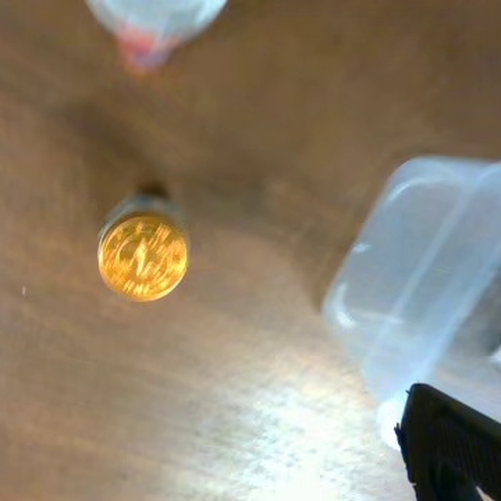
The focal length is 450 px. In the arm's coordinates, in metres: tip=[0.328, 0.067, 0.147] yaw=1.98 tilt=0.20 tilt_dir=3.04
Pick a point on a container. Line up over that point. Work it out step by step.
Container: at (494, 242)
Going straight down, the gripper lands at: (162, 259)
Error right in the image ≈ 0.204 m
Error up in the image ≈ -0.011 m (measured in the arm's xy plane; from this camera angle, the point appears above the landing spot)
Image right, in the arm's axes = (cos(yaw), sin(yaw)) = (cos(1.98), sin(1.98)) = (-0.398, 0.917)
Image up, in the arm's axes = (-sin(yaw), cos(yaw)) = (-0.917, -0.398)
Move = error right × image right + error up × image up = 0.204 × (-0.398, 0.917) + (-0.011) × (-0.917, -0.398) = (-0.071, 0.191) m
Goal = tip + move = (0.328, 0.067) + (-0.071, 0.191) = (0.257, 0.258) m
Length of the move = √((-0.071)² + 0.191²) = 0.204 m
Lined up already (within 0.02 m)? 0.204 ≥ 0.02, so no
